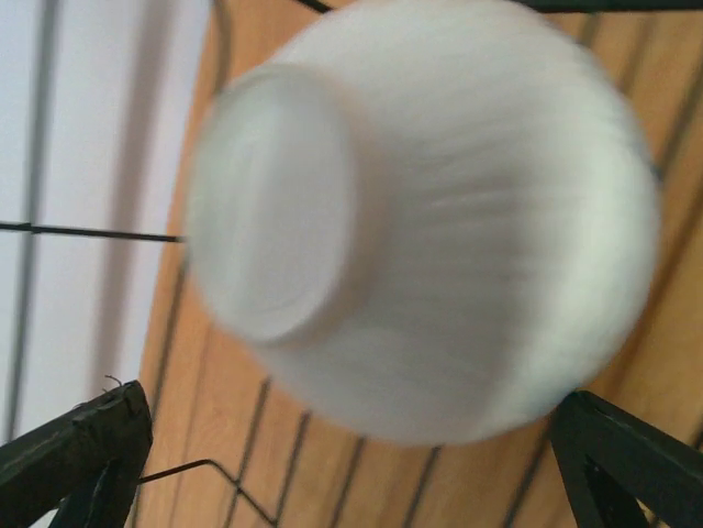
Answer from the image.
Which has the larger depth value, point (180, 80) or point (375, 102)?
point (180, 80)
how about point (82, 443), is it farther than 0.04 m from the camera
True or false?
true
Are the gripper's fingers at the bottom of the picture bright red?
No, they're black.
How long would a straight line from the white bowl @ (439, 220) to point (469, 396) be?
approx. 0.035 m
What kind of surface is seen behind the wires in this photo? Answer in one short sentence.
It is an orange-brown, wood-like surface, with a pale area beside it on the left.
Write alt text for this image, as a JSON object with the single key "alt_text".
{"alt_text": "A blurry white bowl with its base showing, near dark wires and a wood-like surface, with black gripper fingers at the lower corners."}
The white bowl @ (439, 220) is how far from the camera?
approx. 0.078 m
